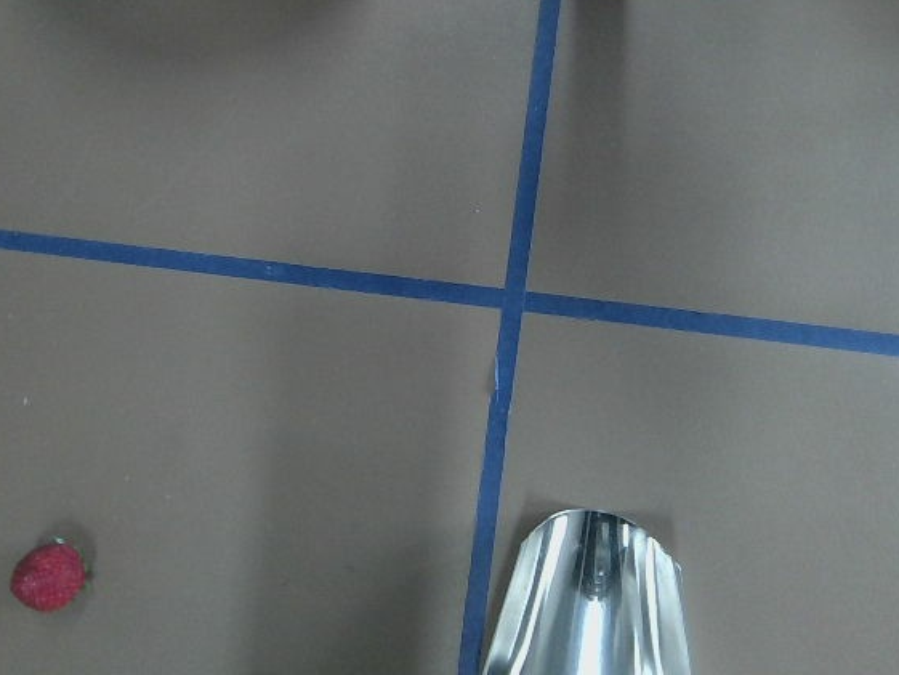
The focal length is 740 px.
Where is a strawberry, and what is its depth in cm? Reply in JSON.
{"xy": [50, 574], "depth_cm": 34.7}
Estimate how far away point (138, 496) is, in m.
0.369
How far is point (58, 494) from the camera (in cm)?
37.2
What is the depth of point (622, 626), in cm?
32.7
